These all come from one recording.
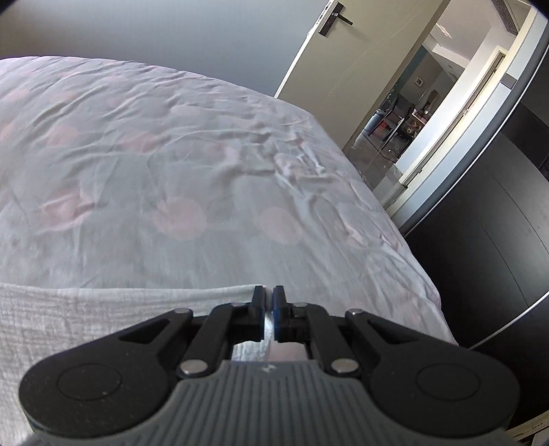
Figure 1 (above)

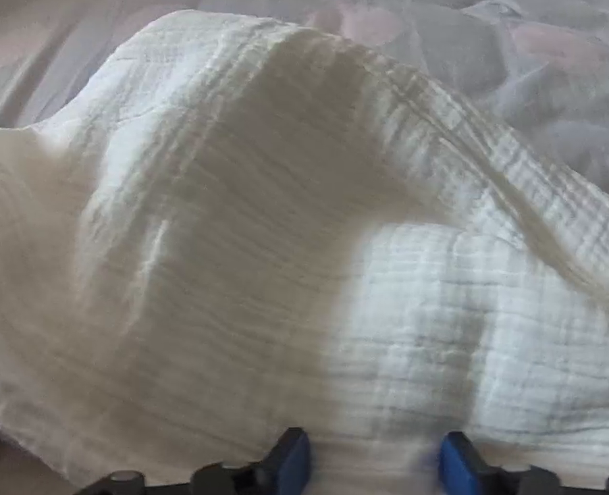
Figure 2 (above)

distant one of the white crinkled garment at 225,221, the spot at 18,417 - the white crinkled garment at 225,221
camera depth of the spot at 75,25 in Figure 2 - 14.9 inches
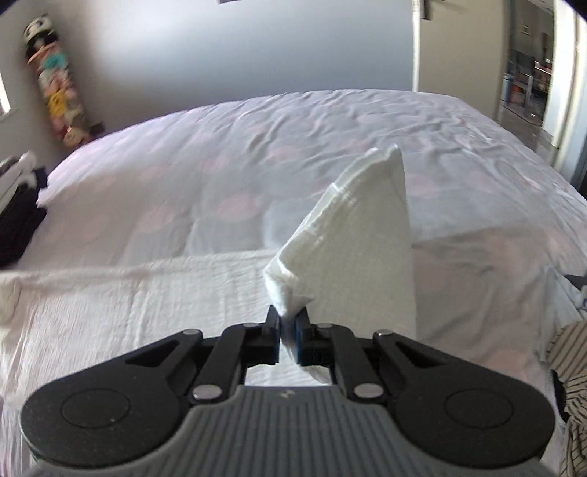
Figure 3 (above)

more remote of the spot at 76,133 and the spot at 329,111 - the spot at 76,133
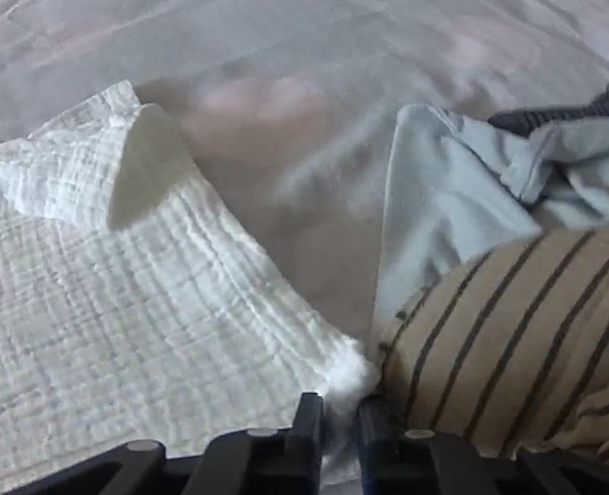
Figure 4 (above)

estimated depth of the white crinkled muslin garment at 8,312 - 8.0 inches
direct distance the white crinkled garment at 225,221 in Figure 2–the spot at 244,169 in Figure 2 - 0.8 inches
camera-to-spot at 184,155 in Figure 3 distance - 23.4 inches
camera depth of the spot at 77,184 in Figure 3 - 24.0 inches
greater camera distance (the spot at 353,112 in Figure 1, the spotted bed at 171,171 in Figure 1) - the spot at 353,112 in Figure 1
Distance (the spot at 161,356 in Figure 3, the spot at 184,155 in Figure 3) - 24.2 inches
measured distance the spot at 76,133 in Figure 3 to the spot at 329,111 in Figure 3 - 72.2 inches
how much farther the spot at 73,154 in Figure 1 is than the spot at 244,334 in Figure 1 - 7.7 inches
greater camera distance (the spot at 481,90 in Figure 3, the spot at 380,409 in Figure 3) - the spot at 481,90 in Figure 3
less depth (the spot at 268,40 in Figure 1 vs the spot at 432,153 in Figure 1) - the spot at 268,40 in Figure 1
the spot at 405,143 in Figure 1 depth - 135.3 inches
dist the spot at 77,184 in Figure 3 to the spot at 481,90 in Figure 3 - 90.1 inches
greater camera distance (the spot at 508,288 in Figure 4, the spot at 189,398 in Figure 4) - the spot at 189,398 in Figure 4
